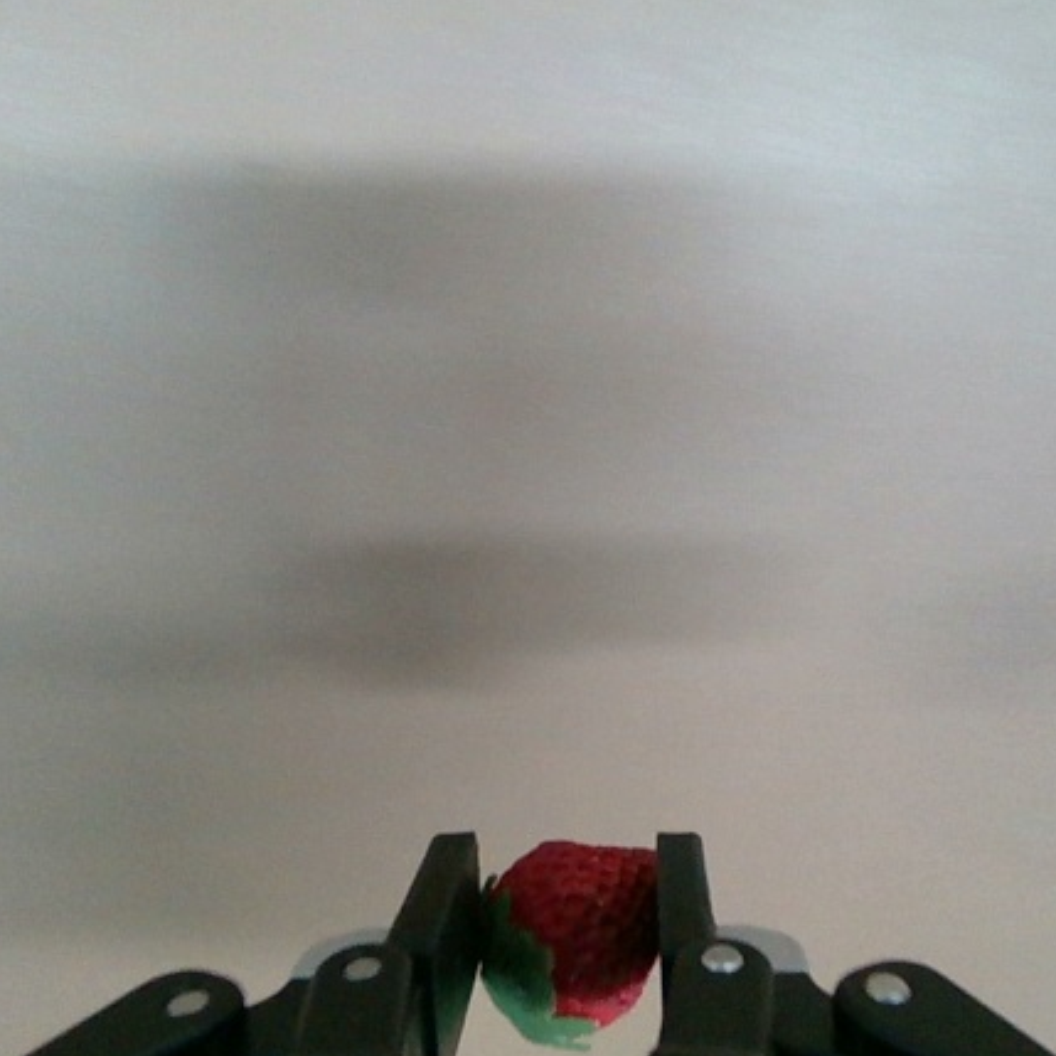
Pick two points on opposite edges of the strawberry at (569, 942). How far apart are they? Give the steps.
Real size ≈ 3.1 cm
Edges: (566, 1047), (573, 843)
Apparent size = √((573 − 566)² + (1047 − 843)²) = 204 px
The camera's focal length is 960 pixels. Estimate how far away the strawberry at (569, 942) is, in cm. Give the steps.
Distance from the camera = focal length × real size ÷ apparent size = 960 × 3.1 ÷ 204 = 14.6 cm
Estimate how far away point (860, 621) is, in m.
0.284
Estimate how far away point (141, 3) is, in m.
0.233
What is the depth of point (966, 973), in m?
0.329
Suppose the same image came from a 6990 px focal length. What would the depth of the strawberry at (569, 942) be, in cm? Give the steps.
Distance from the camera = focal length × real size ÷ apparent size = 6990 × 3.1 ÷ 204 = 106.2 cm
